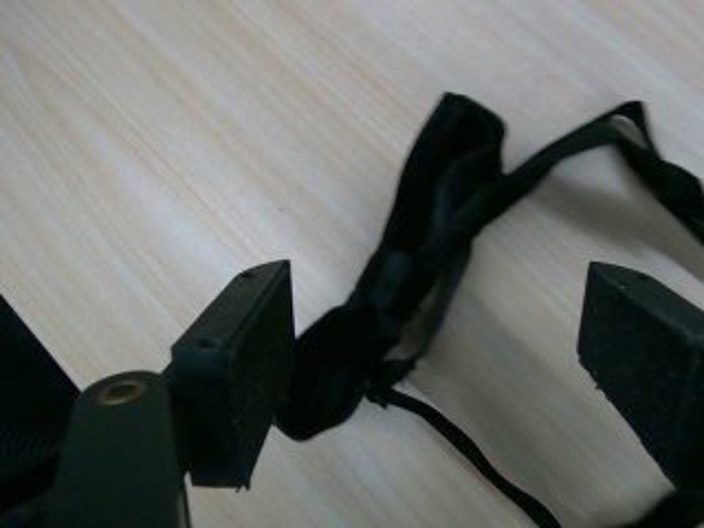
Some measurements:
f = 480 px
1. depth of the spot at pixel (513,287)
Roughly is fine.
14 cm.
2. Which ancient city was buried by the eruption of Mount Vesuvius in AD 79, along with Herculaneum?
Pompeii
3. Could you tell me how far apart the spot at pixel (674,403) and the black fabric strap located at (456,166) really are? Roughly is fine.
7 cm.
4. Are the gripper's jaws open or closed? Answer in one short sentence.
The gripper's jaws are open.
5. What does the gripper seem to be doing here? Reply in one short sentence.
It seems to be reaching down to grasp a black fabric item with a strap, which looks like a bow tie.
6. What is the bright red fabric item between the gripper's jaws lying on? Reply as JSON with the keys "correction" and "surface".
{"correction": "the fabric item is black, not bright red", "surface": "a pale wood-grain surface"}
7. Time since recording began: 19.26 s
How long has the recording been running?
19.26 seconds
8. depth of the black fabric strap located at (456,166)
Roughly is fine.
12 cm.
